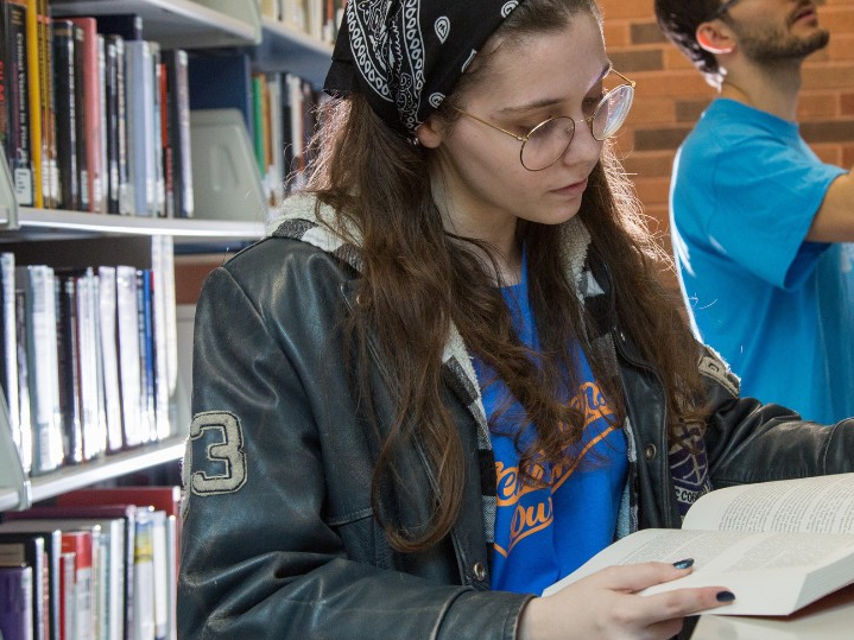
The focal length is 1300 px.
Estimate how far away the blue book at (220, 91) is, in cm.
274.0
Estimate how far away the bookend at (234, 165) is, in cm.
270.9
